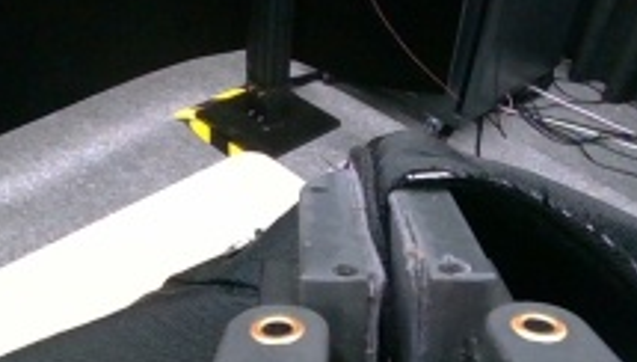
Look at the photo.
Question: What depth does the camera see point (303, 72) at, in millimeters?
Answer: 2014 millimeters

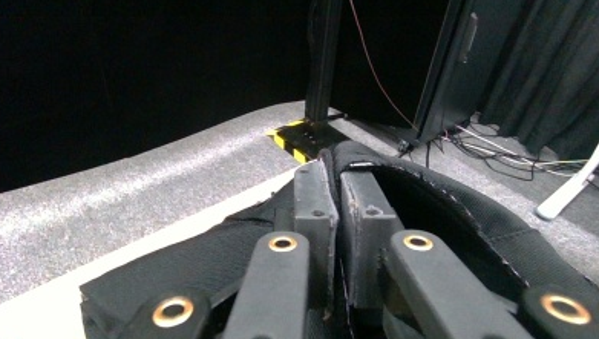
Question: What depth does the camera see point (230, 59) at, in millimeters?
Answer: 1408 millimeters

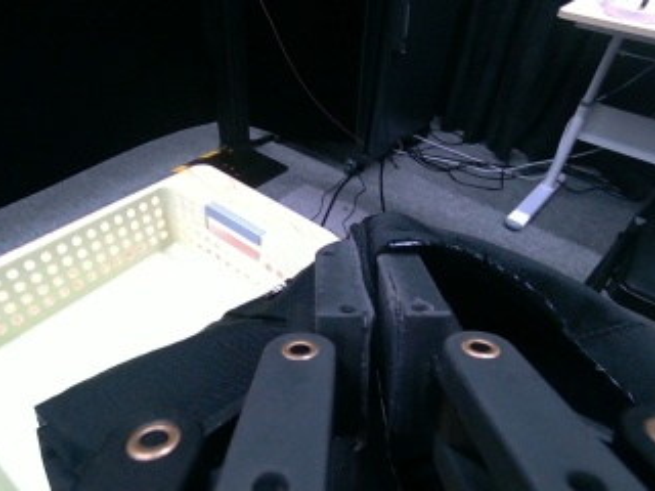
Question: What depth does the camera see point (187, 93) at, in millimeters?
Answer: 1673 millimeters

